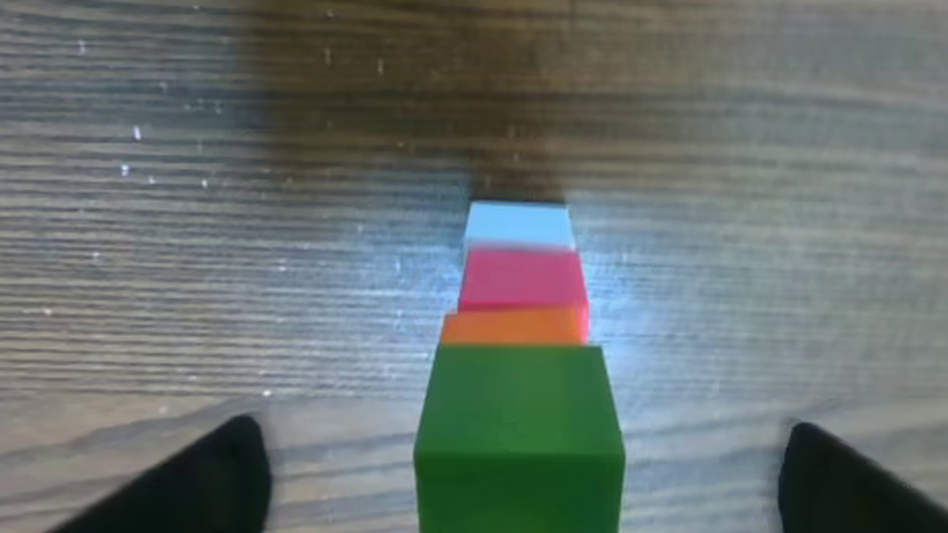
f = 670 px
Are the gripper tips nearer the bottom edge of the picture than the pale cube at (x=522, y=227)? yes
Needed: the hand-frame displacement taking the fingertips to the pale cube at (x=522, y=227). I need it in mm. left: 1 millimeter, then up: 2 millimeters, then forward: 73 millimeters
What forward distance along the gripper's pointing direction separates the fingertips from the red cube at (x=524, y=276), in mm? 47 millimeters
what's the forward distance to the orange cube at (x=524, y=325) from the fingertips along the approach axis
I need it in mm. 26 millimeters
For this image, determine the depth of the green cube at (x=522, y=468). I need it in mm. 84 millimeters
